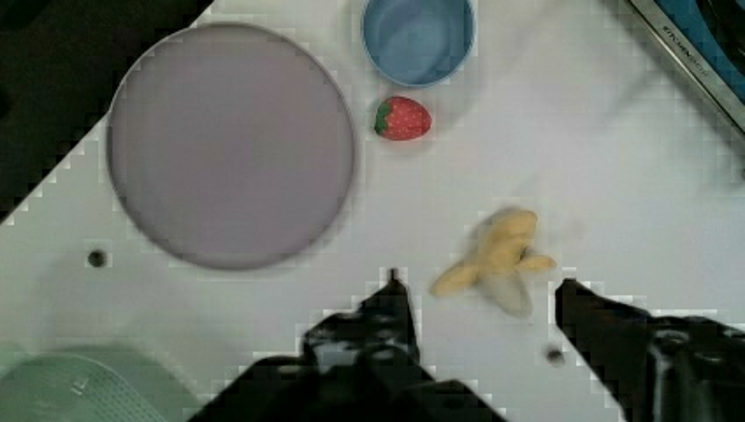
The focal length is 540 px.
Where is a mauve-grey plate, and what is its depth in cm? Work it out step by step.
Position in the image: (231, 146)
Endpoints: (108, 145), (354, 145)
Apparent size = 354 − 108 = 246 px
Actual size ≈ 25.0 cm
Depth = focal length × actual size ÷ apparent size = 540 × 25.0 ÷ 246 = 54.9 cm
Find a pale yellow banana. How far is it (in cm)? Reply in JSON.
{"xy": [501, 255], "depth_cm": 57.6}
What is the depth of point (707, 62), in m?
0.55
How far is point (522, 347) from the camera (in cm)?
57.4
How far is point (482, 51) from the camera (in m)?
0.57
